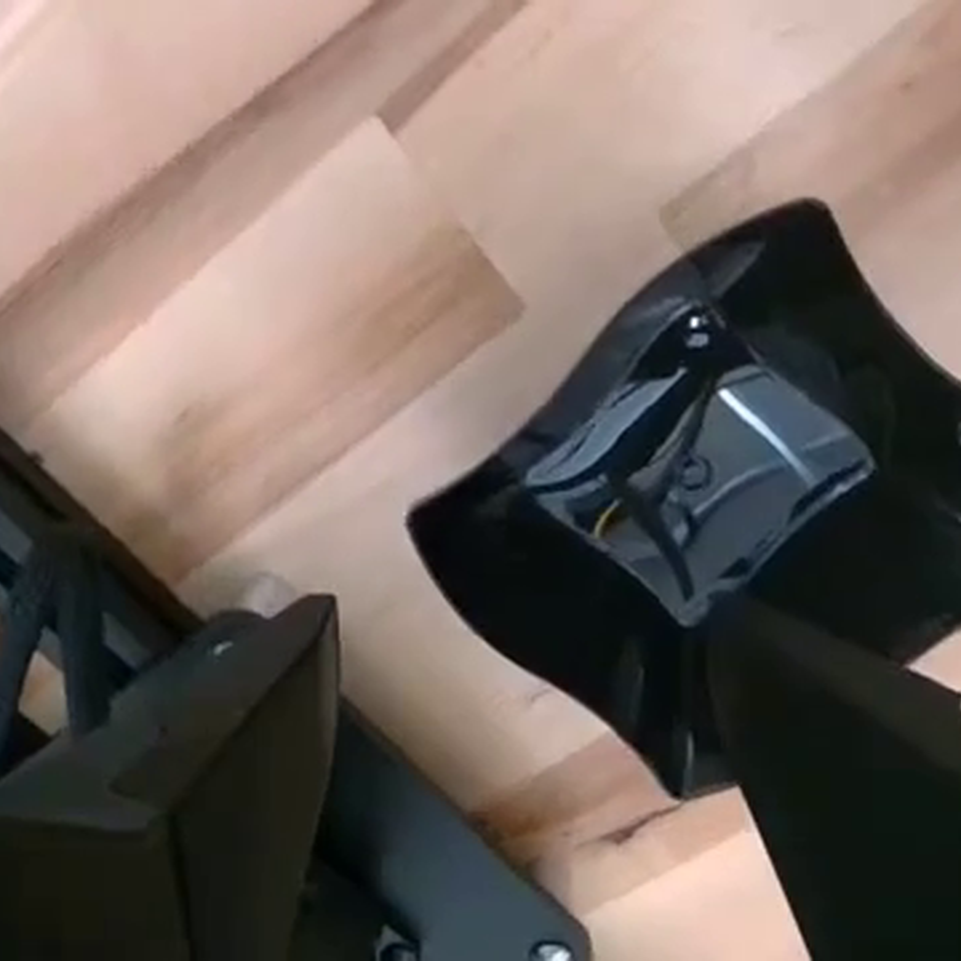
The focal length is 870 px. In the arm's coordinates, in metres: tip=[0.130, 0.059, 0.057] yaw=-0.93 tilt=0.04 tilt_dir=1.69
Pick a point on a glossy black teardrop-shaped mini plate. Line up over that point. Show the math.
Glossy black teardrop-shaped mini plate: pixel (756, 457)
Where the gripper would land: (519, 502)
Offset right in the picture ≈ 0.049 m
Offset up in the picture ≈ 0.004 m
Picture right, in the arm's axes = (cos(yaw), sin(yaw)) = (cos(-0.93), sin(-0.93)) = (0.598, -0.802)
Picture up, in the arm's axes = (-sin(yaw), cos(yaw)) = (0.802, 0.598)
Move = offset right · picture right + offset up · picture up = 0.049 · (0.598, -0.802) + 0.004 · (0.802, 0.598) = (0.033, -0.037) m
Goal = tip + move = (0.130, 0.059) + (0.033, -0.037) = (0.163, 0.022) m
Distance to move = √(0.033² + (-0.037)²) = 0.050 m
Lined up before moving (within 0.02 m)? 0.050 ≥ 0.02, so no
